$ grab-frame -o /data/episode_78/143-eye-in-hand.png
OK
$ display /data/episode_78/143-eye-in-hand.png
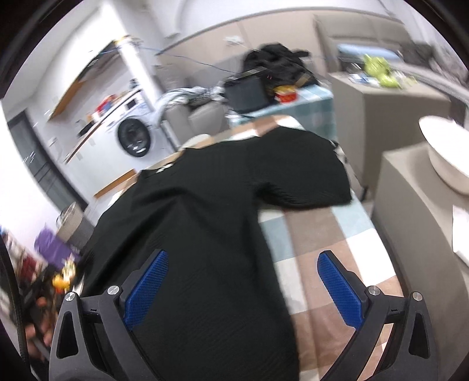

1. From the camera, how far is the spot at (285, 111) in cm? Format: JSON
{"result_cm": 75.5}
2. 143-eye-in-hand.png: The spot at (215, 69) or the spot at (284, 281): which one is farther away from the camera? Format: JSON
{"result": "spot at (215, 69)"}
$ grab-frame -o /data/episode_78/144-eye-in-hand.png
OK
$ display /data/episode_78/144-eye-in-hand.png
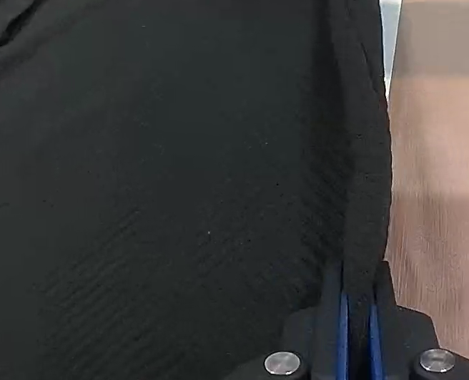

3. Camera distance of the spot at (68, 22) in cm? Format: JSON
{"result_cm": 32.7}
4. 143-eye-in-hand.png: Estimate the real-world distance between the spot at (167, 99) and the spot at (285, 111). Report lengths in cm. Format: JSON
{"result_cm": 105.0}
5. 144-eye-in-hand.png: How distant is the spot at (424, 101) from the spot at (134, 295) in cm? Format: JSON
{"result_cm": 14.0}
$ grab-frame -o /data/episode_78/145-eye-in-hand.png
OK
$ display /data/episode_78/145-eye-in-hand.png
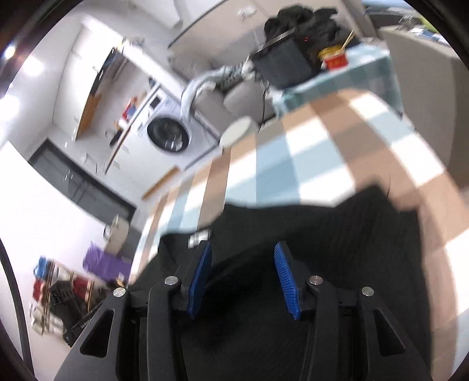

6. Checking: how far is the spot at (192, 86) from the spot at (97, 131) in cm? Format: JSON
{"result_cm": 225.1}
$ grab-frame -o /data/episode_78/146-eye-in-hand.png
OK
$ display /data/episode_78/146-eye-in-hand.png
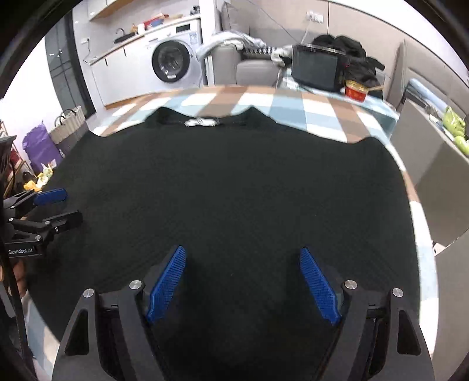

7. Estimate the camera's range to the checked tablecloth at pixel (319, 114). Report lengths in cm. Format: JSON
{"result_cm": 27.6}
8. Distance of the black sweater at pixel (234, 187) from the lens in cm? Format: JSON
{"result_cm": 15.8}
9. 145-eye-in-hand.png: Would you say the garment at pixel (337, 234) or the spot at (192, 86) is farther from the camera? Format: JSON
{"result": "spot at (192, 86)"}
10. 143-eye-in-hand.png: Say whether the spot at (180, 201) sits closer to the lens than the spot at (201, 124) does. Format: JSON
{"result": true}
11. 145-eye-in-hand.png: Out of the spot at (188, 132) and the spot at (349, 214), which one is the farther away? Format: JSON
{"result": "spot at (188, 132)"}
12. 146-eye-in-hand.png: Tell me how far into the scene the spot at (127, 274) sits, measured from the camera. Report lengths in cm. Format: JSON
{"result_cm": 11.0}
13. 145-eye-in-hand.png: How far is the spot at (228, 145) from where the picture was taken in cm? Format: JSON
{"result_cm": 107.4}
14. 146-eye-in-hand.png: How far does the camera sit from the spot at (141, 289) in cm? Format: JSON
{"result_cm": 6.2}
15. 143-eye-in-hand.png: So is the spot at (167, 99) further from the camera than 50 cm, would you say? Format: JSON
{"result": true}
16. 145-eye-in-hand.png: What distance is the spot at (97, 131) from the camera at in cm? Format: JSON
{"result_cm": 208.1}
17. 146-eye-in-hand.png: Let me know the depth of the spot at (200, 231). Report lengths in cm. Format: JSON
{"result_cm": 13.3}
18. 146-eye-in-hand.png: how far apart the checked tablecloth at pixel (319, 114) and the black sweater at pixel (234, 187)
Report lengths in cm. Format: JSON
{"result_cm": 23.9}
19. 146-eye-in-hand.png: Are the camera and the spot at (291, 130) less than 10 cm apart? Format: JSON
{"result": false}
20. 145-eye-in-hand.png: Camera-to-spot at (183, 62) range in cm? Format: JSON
{"result_cm": 116.4}
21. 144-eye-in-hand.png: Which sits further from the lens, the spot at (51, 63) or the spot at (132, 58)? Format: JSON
{"result": "spot at (51, 63)"}
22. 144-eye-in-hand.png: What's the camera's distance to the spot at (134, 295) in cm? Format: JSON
{"result_cm": 16.2}
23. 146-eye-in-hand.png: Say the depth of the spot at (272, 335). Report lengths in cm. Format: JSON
{"result_cm": 8.2}
